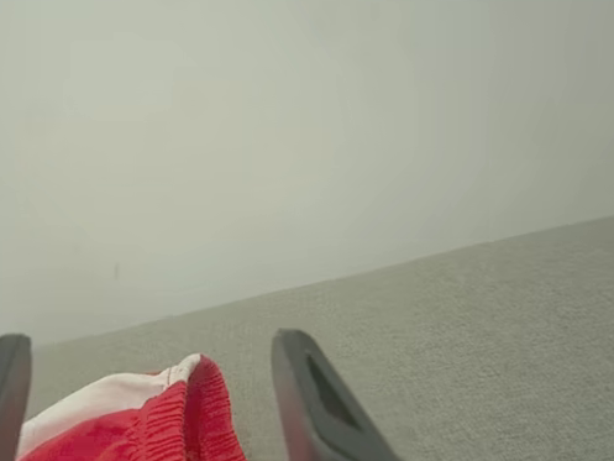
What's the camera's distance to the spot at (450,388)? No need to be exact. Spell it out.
Thirty-two centimetres

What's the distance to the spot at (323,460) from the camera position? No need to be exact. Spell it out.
Eight centimetres

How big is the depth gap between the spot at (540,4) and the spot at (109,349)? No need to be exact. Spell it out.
Nineteen centimetres

